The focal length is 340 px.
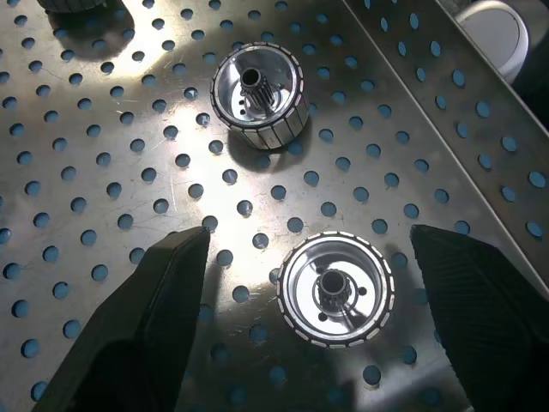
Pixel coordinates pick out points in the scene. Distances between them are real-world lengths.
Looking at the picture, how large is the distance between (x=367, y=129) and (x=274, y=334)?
0.297ft

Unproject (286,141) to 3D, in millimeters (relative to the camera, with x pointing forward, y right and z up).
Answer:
(135, 5, 27)

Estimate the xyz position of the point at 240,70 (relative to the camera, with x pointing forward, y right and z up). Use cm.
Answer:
(12.7, -1.3, 5.2)

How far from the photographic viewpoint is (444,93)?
0.136 metres

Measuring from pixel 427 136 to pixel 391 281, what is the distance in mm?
65

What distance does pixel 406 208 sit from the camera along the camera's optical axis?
0.435 feet

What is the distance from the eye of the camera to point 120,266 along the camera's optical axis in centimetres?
12.8

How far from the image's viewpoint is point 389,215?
0.131 meters

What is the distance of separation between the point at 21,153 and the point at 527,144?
0.202m

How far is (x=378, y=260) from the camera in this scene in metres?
0.107

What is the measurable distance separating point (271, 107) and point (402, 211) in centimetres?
6.5

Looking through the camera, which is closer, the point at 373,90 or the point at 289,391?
the point at 289,391

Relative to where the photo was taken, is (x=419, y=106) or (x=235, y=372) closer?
(x=235, y=372)

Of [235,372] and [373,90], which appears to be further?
[373,90]

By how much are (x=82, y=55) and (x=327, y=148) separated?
12.3 centimetres

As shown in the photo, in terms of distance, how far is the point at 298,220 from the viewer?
0.433ft

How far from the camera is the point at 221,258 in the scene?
0.421 ft

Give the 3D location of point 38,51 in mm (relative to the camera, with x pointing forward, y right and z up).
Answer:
(158, -113, 75)

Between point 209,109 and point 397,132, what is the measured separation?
3.19 inches

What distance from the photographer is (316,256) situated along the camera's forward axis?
0.110 metres

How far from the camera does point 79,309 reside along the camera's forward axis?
4.88 inches
